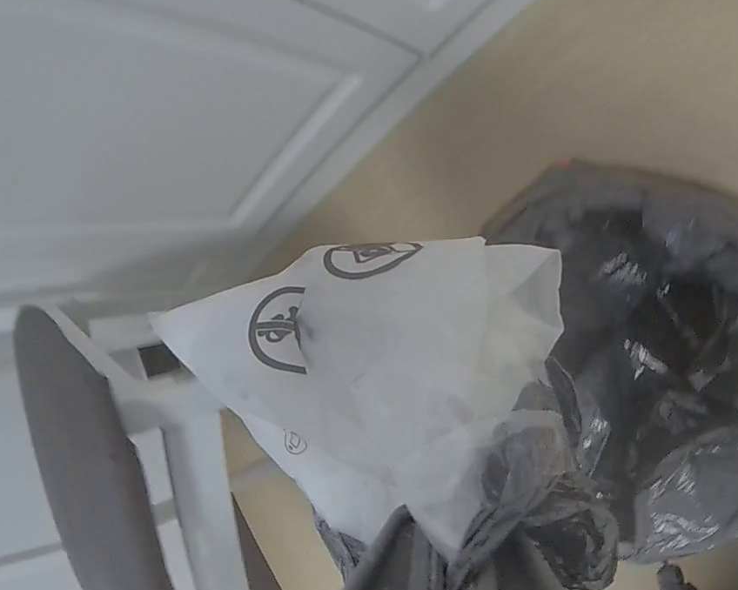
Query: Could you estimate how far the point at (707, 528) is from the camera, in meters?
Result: 0.20 m
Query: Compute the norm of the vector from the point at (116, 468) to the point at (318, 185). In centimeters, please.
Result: 49 cm
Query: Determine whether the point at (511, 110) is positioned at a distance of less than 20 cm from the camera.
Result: No
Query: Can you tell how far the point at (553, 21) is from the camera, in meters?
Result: 0.43 m
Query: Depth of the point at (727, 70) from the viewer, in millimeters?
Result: 320 mm
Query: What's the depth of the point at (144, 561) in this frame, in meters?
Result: 0.26 m
